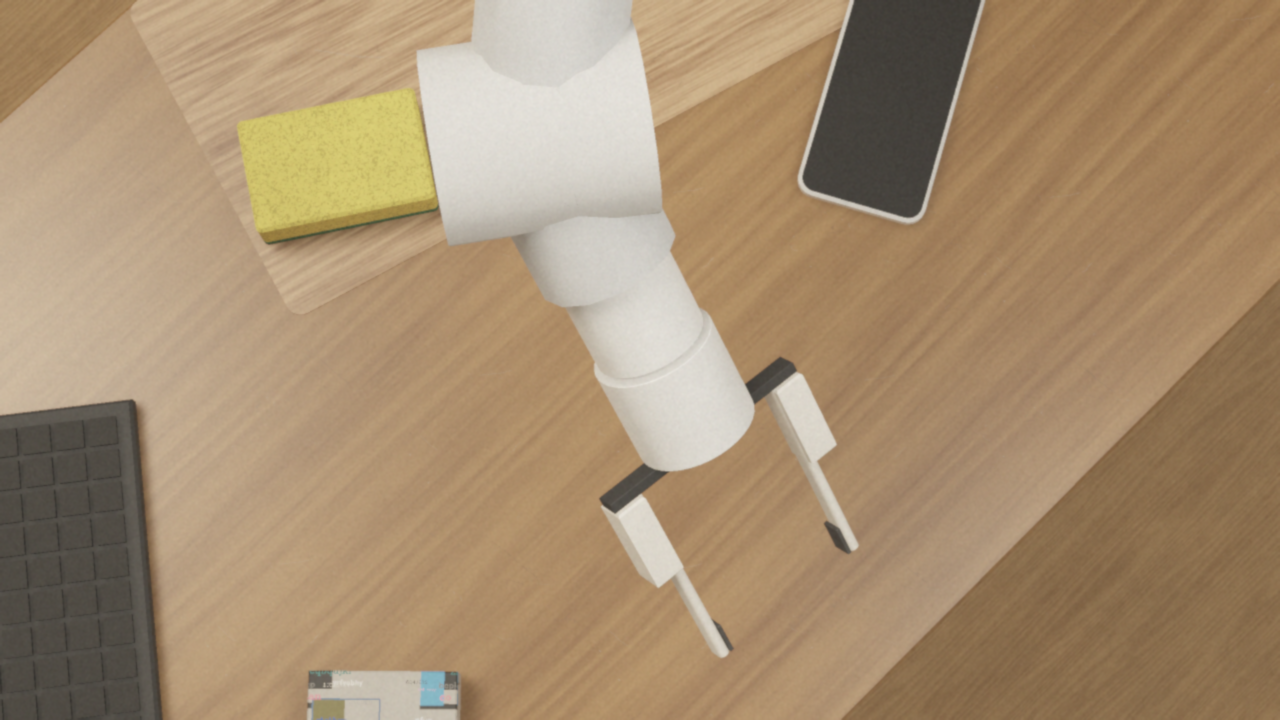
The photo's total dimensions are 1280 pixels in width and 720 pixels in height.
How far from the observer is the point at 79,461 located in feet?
4.244

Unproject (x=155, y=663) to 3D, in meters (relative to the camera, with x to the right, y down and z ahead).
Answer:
(-0.273, 0.171, 1.279)

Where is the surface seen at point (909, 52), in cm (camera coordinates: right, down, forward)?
(16.0, -18.3, 135.1)

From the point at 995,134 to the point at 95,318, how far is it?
542 millimetres

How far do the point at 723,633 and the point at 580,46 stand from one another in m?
0.314

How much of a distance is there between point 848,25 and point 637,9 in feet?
0.416

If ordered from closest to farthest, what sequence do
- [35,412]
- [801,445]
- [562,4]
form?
[562,4]
[801,445]
[35,412]

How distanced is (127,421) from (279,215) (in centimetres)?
14.7

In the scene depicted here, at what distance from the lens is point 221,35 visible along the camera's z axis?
1.359 metres

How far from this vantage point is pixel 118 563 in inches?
50.50

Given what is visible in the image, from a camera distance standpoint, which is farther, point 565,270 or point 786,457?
point 786,457

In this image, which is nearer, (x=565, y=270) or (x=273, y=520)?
(x=565, y=270)

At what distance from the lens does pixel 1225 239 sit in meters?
1.341

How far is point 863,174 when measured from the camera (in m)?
1.337

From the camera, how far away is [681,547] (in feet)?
4.277

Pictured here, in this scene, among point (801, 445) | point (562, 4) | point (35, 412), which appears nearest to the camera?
point (562, 4)

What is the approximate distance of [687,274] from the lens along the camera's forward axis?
52.53 inches

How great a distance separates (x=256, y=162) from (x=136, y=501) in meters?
0.206

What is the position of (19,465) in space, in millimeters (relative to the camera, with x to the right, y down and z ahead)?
(-354, 60, 1295)

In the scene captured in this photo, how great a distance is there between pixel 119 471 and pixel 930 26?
1.776 feet

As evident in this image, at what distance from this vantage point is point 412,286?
133.2 centimetres

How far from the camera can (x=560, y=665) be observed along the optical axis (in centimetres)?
129.0
